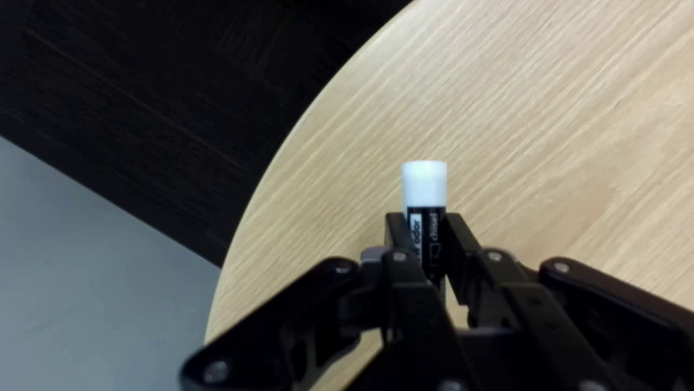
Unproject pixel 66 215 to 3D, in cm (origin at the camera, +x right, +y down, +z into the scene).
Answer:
(-55.8, 3.6, 78.6)

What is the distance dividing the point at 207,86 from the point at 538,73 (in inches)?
34.64

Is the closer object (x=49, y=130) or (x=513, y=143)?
(x=513, y=143)

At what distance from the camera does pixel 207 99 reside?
3.201ft

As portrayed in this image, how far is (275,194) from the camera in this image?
26.1cm

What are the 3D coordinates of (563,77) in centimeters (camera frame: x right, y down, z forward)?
(13.3, -7.4, 24.7)

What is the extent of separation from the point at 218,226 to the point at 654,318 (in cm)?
101.6

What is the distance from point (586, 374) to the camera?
0.237 ft

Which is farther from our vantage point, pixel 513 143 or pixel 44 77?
pixel 44 77

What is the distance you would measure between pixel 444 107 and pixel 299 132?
0.308 ft

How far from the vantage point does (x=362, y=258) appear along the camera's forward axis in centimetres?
13.5

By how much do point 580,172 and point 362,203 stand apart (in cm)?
14.2

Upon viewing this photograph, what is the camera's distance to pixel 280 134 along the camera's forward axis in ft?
3.26

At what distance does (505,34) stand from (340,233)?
16.1 centimetres

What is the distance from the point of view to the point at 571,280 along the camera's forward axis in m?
0.11

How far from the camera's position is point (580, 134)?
0.829ft

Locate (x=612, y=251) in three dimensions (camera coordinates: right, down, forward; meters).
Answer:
(0.175, 0.036, 0.265)

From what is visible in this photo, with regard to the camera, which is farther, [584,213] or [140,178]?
[140,178]

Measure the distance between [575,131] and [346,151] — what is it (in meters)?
0.15

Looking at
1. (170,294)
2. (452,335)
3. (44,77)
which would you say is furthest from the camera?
(44,77)

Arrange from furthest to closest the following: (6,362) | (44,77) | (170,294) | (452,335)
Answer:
(44,77) → (170,294) → (6,362) → (452,335)

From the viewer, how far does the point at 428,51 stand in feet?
0.81

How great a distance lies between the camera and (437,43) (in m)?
0.24
